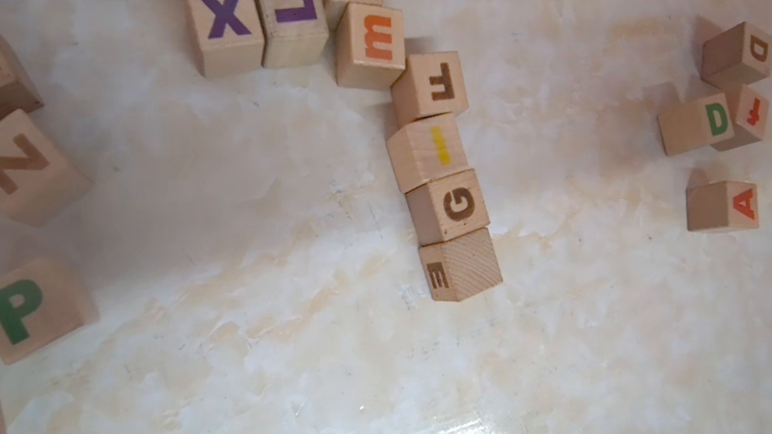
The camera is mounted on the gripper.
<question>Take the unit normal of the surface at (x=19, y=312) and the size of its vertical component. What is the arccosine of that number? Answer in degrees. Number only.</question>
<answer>2</answer>
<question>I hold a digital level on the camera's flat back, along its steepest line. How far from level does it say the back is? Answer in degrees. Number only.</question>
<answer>21</answer>
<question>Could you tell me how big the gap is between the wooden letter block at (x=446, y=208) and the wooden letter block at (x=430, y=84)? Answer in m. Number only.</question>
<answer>0.030</answer>
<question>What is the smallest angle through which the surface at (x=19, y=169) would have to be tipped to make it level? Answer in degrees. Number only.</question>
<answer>1</answer>
